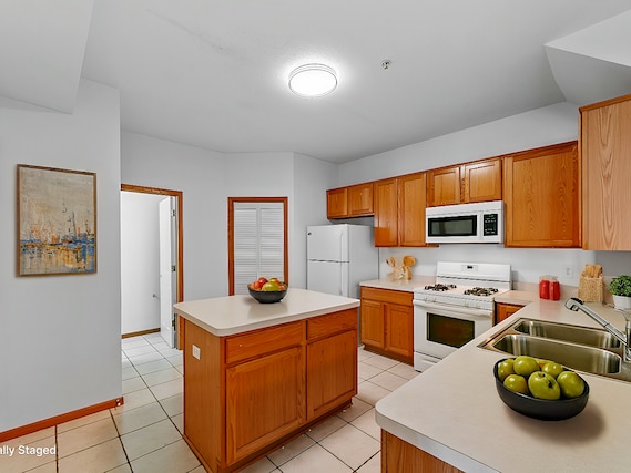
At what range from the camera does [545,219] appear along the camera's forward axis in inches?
114

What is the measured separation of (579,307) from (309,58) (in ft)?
6.97

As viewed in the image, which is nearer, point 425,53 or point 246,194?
point 425,53

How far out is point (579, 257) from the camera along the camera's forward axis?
9.60ft

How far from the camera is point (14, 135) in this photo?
220cm

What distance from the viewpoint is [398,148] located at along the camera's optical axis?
4.33 m

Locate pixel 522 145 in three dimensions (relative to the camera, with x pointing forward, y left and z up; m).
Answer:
(3.23, -2.08, 0.91)

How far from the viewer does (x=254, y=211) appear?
14.5 feet

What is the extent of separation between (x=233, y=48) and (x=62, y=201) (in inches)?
67.1

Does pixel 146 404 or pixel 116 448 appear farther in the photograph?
pixel 146 404

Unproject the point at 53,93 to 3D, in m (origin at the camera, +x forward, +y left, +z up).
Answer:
(2.14, 1.79, 0.98)

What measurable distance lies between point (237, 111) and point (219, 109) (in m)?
0.18

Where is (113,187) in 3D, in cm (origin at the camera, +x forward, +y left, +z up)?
(260, 168, 41)

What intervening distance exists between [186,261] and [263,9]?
3047 millimetres

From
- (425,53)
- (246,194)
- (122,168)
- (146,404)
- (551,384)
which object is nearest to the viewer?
(551,384)

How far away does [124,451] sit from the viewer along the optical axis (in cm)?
207

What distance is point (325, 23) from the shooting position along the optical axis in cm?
187

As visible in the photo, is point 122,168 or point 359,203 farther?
point 359,203

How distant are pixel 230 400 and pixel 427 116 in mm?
3095

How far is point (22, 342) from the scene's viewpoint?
87.2 inches

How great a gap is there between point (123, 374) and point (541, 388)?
372 centimetres

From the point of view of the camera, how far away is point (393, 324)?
144 inches

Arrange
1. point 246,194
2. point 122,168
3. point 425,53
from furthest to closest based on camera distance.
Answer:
point 246,194 > point 122,168 > point 425,53
